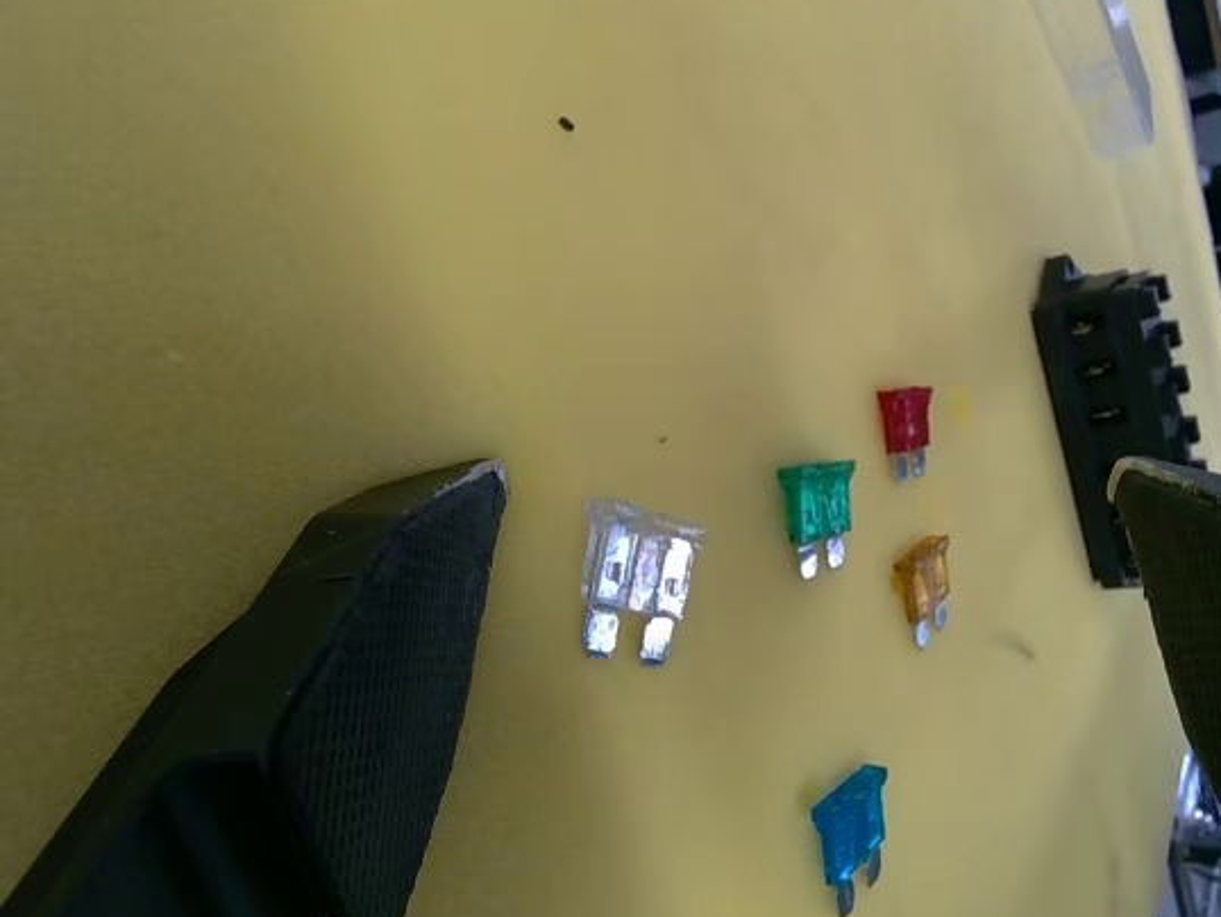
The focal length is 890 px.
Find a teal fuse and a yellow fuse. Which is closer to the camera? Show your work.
Teal fuse: at (849, 827), depth: about 14.0 cm
Yellow fuse: at (918, 579), depth: about 17.5 cm
Depths: 14.0 < 17.5
Closer to the camera: teal fuse
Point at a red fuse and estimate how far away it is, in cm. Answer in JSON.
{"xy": [906, 423], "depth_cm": 18.0}
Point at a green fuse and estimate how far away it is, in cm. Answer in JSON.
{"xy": [815, 505], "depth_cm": 14.8}
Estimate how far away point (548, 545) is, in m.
0.105
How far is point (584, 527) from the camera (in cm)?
10.9
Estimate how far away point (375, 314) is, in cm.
9.2
